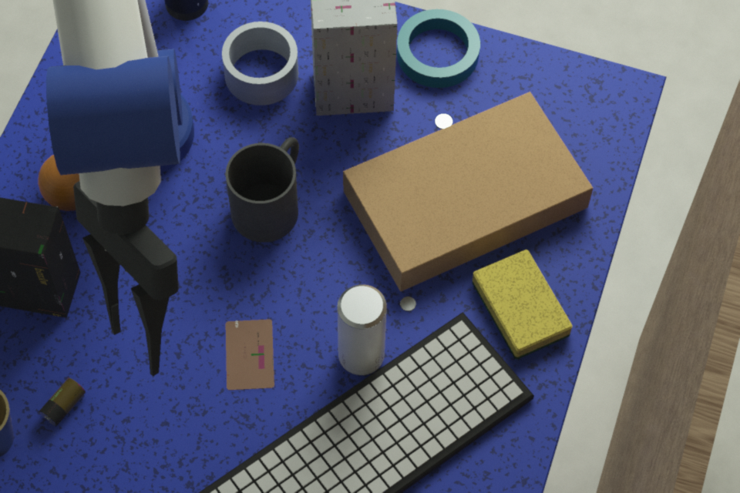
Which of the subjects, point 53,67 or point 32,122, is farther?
point 32,122

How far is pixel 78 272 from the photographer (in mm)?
1847

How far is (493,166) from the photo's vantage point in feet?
6.157

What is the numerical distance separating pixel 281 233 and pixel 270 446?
270mm

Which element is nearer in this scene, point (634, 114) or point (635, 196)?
point (634, 114)

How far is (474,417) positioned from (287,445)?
0.211 meters

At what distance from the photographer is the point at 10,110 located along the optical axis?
9.396ft

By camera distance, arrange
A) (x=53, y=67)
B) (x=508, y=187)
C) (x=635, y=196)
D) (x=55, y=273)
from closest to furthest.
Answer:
(x=53, y=67) → (x=55, y=273) → (x=508, y=187) → (x=635, y=196)

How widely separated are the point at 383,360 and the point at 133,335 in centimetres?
29.0

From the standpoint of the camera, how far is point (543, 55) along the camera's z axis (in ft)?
6.597

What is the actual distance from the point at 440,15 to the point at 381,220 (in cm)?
32.3

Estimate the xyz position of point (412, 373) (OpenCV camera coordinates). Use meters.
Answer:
(0.048, 0.144, 1.784)

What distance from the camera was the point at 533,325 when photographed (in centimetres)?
180.4

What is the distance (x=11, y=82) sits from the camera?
9.490ft

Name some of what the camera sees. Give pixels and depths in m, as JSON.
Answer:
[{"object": "box", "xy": [354, 55], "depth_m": 1.855}]

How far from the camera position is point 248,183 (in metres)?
1.901

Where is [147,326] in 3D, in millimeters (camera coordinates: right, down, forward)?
(-201, 72, 1426)

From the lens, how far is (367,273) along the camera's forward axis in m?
1.862
